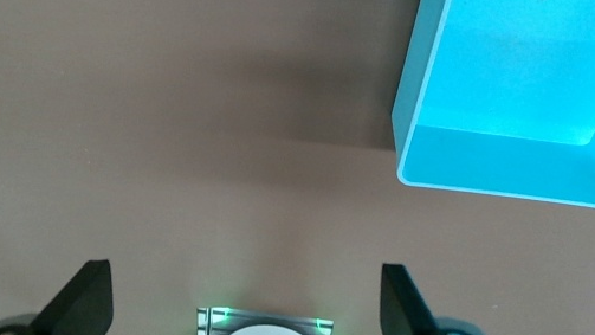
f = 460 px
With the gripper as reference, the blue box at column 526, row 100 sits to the right.
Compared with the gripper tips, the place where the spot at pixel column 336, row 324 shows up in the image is lower.
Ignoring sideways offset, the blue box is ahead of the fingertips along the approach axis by 31.7 cm.
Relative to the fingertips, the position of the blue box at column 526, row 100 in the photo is higher.
